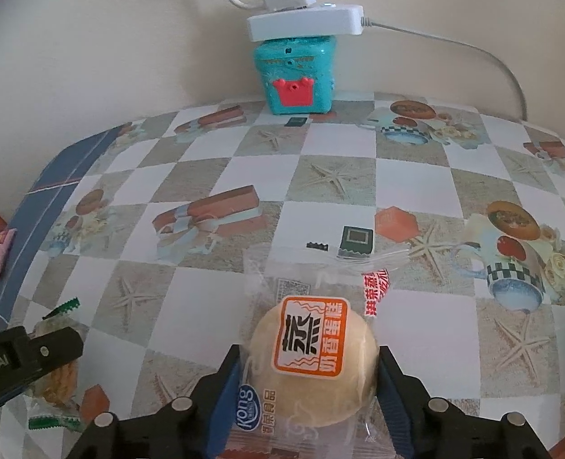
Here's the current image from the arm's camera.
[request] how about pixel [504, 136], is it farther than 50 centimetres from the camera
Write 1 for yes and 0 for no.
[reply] 0
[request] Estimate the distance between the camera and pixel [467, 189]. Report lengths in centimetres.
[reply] Around 18.9 centimetres.
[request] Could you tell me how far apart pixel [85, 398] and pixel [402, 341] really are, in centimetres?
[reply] Roughly 21.5 centimetres.
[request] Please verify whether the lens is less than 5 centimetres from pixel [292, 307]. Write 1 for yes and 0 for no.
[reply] 0
